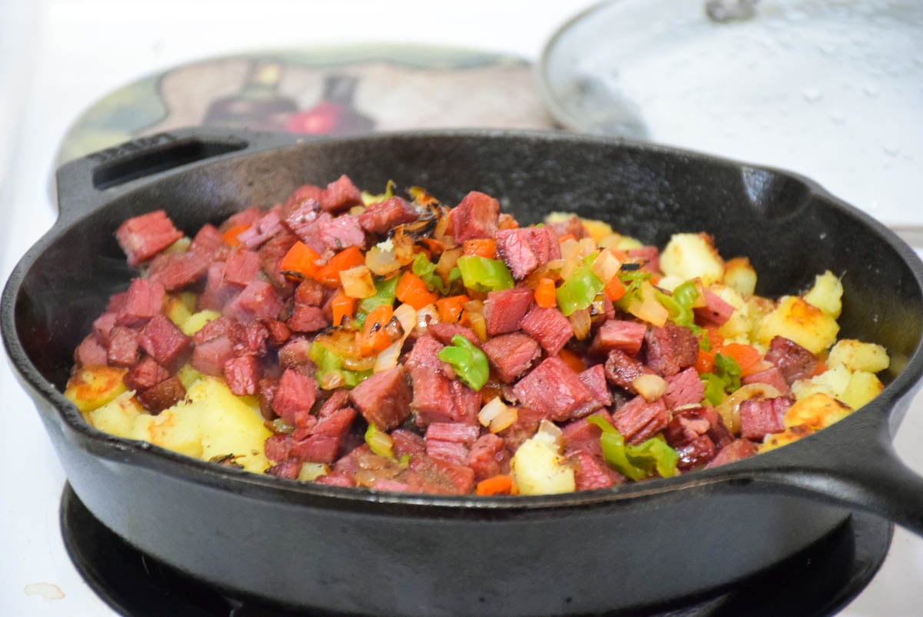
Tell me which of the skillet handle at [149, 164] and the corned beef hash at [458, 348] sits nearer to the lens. the corned beef hash
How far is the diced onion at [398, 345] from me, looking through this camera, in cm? around 44.2 cm
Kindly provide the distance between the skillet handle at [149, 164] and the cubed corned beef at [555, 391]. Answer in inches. around 8.4 in
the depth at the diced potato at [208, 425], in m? around 0.445 m
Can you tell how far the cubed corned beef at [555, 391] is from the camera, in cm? around 42.7 cm
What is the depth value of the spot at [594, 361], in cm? around 45.5 cm
